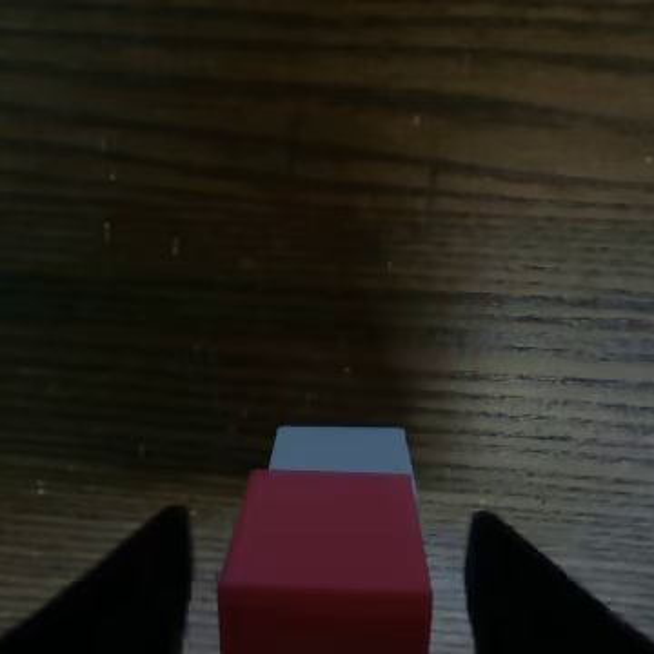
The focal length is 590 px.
The red cube lies roughly 28 mm from the fingertips.
